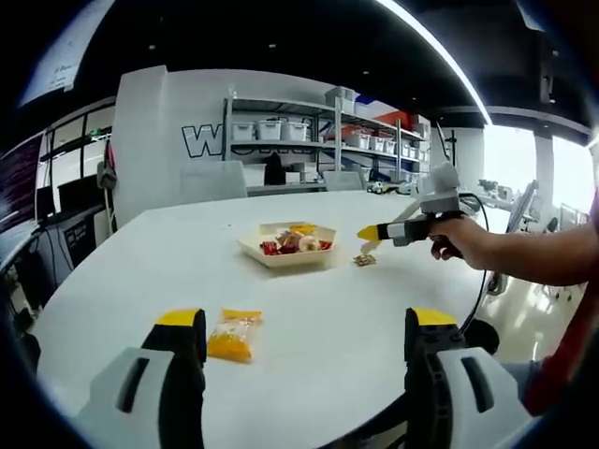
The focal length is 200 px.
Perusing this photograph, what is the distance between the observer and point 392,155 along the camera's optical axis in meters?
3.377

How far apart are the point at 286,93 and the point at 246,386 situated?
11.386 feet

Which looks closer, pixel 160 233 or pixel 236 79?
pixel 160 233

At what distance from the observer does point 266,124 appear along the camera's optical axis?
213.0cm

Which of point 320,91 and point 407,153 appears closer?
point 320,91

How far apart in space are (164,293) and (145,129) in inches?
107.61

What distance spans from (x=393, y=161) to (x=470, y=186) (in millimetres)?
2550

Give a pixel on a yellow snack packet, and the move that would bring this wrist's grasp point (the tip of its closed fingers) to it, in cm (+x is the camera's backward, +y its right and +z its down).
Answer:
[233,337], offset (-4.4, -6.8, 6.4)

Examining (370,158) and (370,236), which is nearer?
(370,236)

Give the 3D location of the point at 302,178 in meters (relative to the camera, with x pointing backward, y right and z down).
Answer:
(-2.810, -0.009, -0.669)

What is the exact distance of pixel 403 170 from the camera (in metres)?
3.973

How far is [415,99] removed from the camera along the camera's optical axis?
3.433 meters

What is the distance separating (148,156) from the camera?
1879 millimetres

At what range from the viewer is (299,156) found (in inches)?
119.65

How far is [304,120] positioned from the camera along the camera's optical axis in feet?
9.849

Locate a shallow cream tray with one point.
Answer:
(287, 253)

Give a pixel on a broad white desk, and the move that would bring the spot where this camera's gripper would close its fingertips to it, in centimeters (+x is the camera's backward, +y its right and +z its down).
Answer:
(309, 309), offset (-11.9, 1.0, 6.1)

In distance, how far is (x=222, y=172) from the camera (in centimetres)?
125.9

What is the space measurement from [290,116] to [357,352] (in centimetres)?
327.9

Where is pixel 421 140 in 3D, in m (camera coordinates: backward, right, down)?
(-4.053, 3.010, -2.130)
